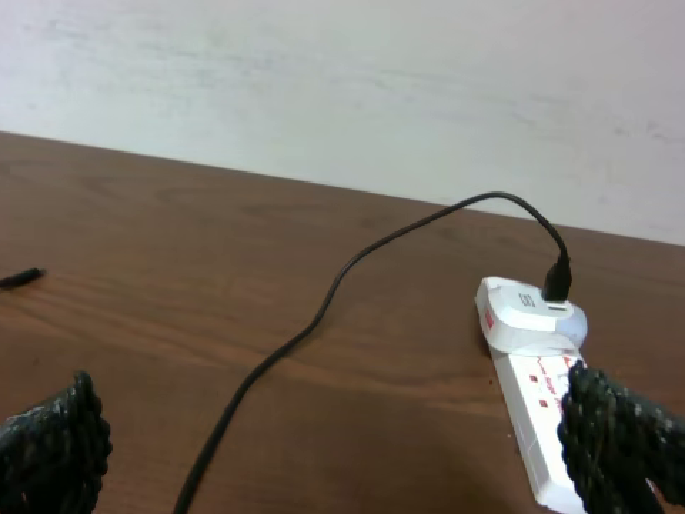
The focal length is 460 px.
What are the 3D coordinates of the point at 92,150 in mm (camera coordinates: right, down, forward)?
(-338, -143, 609)

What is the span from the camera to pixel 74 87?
0.573 metres

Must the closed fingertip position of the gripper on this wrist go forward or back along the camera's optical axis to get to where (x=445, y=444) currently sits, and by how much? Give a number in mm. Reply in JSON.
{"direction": "forward", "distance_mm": 193}

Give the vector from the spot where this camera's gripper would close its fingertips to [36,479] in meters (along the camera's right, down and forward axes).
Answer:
(-0.046, 0.002, -0.021)

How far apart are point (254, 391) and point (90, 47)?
0.489m

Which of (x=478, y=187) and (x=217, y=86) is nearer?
(x=217, y=86)

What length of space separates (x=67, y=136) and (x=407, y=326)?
0.528 meters

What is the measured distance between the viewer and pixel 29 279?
36.5 cm

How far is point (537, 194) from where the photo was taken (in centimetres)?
60.9

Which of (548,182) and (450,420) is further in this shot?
(548,182)

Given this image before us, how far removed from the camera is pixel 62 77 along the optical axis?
56.8 cm

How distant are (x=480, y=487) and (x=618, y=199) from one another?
1.581ft

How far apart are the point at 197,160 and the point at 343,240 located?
10.00 inches

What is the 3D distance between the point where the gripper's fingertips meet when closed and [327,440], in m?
0.200

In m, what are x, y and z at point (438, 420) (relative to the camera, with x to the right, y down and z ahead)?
(0.062, 0.106, 0.304)

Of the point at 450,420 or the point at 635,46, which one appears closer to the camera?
the point at 450,420

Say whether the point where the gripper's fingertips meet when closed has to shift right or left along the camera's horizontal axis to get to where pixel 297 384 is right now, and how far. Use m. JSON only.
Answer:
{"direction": "left", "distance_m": 0.027}

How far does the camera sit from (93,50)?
548 millimetres

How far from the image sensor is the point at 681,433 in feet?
0.226

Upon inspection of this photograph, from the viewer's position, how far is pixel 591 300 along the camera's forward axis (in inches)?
17.81

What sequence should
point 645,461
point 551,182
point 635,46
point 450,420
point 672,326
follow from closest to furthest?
1. point 645,461
2. point 450,420
3. point 672,326
4. point 635,46
5. point 551,182

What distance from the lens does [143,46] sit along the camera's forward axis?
542mm

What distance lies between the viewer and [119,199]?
0.503m

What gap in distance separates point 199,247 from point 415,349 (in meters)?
0.226

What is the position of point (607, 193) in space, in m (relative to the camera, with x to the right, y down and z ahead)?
(0.337, -0.081, 0.601)

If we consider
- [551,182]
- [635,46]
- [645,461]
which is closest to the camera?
[645,461]

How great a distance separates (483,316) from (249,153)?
381 millimetres
